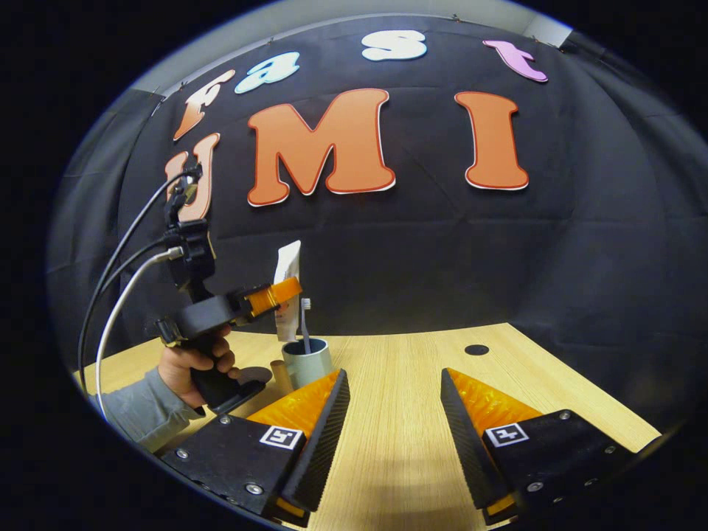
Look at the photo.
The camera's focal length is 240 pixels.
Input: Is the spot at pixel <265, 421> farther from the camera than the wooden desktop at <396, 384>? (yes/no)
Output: no
